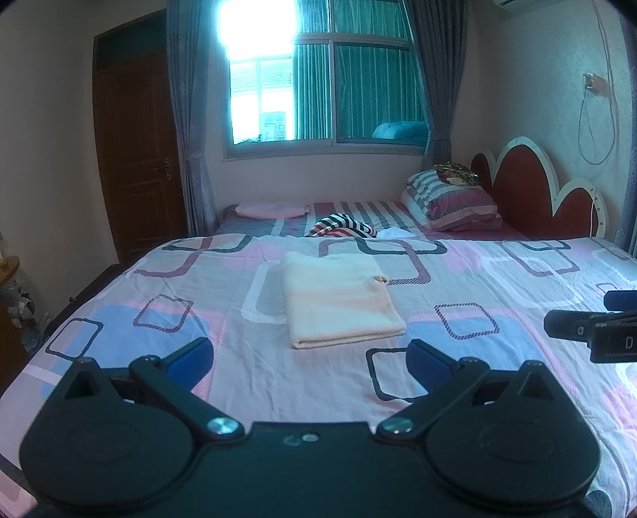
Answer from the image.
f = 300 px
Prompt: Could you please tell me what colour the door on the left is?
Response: The door is brown.

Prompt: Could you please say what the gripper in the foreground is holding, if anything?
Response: Nothing

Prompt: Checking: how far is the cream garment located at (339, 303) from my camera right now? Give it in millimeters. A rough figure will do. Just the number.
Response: 503

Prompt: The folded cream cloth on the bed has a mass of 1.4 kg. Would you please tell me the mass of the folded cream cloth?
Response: The folded cream cloth has a mass of 1.4 kg.

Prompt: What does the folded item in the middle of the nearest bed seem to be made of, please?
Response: It seems to be made of soft fabric.

